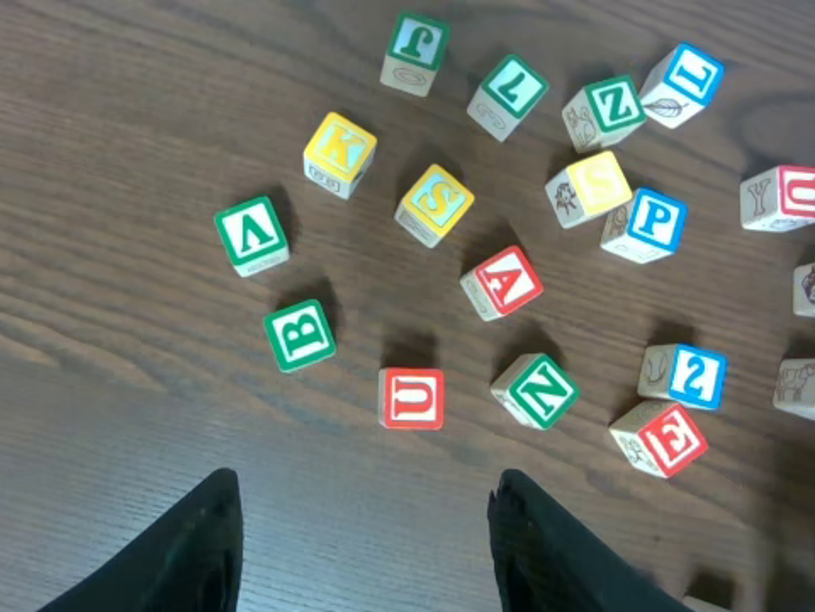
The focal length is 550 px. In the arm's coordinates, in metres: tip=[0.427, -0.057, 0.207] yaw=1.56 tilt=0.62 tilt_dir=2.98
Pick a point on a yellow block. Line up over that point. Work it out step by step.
Yellow block: pixel (438, 198)
Going straight down, the gripper lands at: (319, 425)
Offset right in the image ~ 0.061 m
Offset up in the image ~ 0.122 m
Image right, in the arm's axes = (cos(yaw), sin(yaw)) = (cos(1.56), sin(1.56)) = (0.011, 1.000)
Image up, in the arm's axes = (-sin(yaw), cos(yaw)) = (-1.000, 0.011)
Move = offset right * image right + offset up * image up = 0.061 * (0.011, 1.000) + 0.122 * (-1.000, 0.011) = (-0.121, 0.062) m
Goal = tip + move = (0.427, -0.057) + (-0.121, 0.062) = (0.306, 0.005) m
Distance to move = sqrt((-0.121)**2 + 0.062**2) = 0.136 m
Lined up already (within 0.02 m)? 0.136 >= 0.02, so no
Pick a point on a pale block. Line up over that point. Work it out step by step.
Pale block: pixel (783, 194)
Going straight down, the gripper lands at: (319, 425)
Offset right in the image ~ 0.263 m
Offset up in the image ~ 0.132 m
Image right, in the arm's axes = (cos(yaw), sin(yaw)) = (cos(1.56), sin(1.56)) = (0.011, 1.000)
Image up, in the arm's axes = (-sin(yaw), cos(yaw)) = (-1.000, 0.011)
Move = offset right * image right + offset up * image up = 0.263 * (0.011, 1.000) + 0.132 * (-1.000, 0.011) = (-0.129, 0.264) m
Goal = tip + move = (0.427, -0.057) + (-0.129, 0.264) = (0.298, 0.207) m
Distance to move = sqrt((-0.129)**2 + 0.264**2) = 0.294 m
Lined up already (within 0.02 m)? 0.294 >= 0.02, so no
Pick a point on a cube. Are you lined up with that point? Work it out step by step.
Cube: pixel (342, 147)
Going straight down, the gripper lands at: (319, 425)
Offset right in the image ~ 0.008 m
Offset up in the image ~ 0.147 m
Image right, in the arm's axes = (cos(yaw), sin(yaw)) = (cos(1.56), sin(1.56)) = (0.011, 1.000)
Image up, in the arm's axes = (-sin(yaw), cos(yaw)) = (-1.000, 0.011)
Move = offset right * image right + offset up * image up = 0.008 * (0.011, 1.000) + 0.147 * (-1.000, 0.011) = (-0.147, 0.010) m
Goal = tip + move = (0.427, -0.057) + (-0.147, 0.010) = (0.280, -0.047) m
Distance to move = sqrt((-0.147)**2 + 0.010**2) = 0.147 m
Lined up (within 0.02 m)? 0.147 >= 0.02, so no
